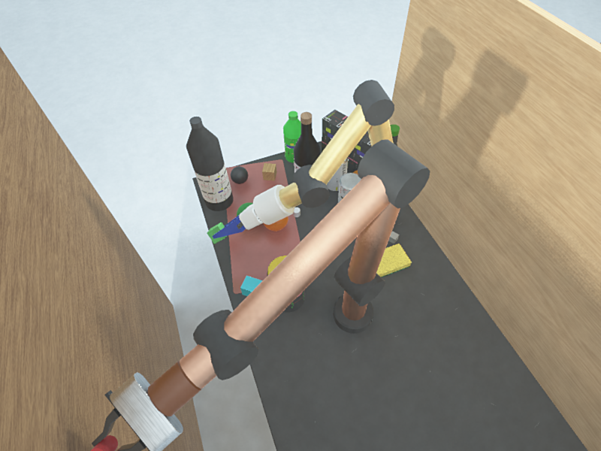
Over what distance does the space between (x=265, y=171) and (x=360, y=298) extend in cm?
59.6

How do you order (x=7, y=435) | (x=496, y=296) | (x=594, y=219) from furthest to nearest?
(x=496, y=296), (x=594, y=219), (x=7, y=435)

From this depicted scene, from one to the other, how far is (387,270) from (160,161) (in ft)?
6.127

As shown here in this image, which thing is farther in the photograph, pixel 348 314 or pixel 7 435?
pixel 348 314

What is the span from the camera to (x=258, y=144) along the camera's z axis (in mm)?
2521

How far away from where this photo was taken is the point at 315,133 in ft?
8.430

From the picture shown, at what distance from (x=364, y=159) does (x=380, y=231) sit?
0.140 metres

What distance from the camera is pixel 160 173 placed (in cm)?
239.3

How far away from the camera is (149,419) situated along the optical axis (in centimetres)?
59.6

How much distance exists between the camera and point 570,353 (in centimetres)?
96.0

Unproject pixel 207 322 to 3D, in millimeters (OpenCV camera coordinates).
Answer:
(-149, 155, 630)

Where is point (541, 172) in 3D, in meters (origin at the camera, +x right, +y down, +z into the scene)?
(0.535, -0.118, 0.874)

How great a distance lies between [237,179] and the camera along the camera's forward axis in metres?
1.237

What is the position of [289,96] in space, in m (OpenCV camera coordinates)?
(-0.078, -0.922, 2.813)

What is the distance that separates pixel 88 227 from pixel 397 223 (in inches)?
33.52

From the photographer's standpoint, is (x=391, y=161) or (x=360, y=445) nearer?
(x=391, y=161)

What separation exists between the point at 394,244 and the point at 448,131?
364 mm

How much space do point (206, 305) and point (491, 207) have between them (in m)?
1.322

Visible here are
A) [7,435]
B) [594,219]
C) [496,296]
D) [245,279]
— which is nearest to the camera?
[7,435]

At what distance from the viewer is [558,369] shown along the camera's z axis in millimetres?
1016

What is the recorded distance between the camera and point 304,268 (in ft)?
1.977

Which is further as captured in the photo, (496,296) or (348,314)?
(496,296)

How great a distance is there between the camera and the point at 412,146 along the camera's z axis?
1347 millimetres
